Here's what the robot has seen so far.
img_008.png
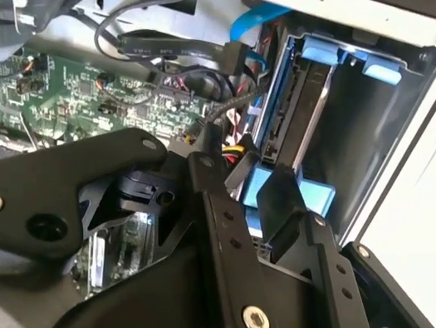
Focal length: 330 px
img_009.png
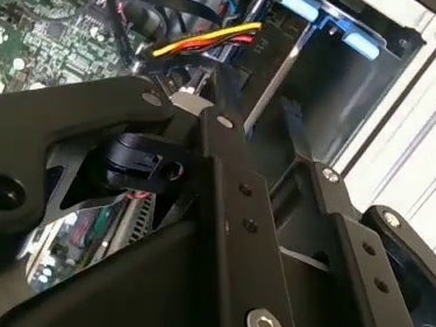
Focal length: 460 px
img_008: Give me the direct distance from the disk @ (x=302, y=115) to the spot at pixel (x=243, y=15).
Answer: 5.8 centimeters
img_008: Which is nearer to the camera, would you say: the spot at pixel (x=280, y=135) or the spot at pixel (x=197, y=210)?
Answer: the spot at pixel (x=197, y=210)
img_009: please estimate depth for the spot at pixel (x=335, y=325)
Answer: 8.3 centimeters
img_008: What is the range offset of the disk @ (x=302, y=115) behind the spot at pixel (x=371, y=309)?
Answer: 7.4 centimeters
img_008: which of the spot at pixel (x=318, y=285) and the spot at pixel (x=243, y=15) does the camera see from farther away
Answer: the spot at pixel (x=243, y=15)
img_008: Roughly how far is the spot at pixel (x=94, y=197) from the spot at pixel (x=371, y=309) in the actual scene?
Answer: 9.0 centimeters
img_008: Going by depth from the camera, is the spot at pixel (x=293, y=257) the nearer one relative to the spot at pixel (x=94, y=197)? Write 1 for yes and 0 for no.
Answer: 0
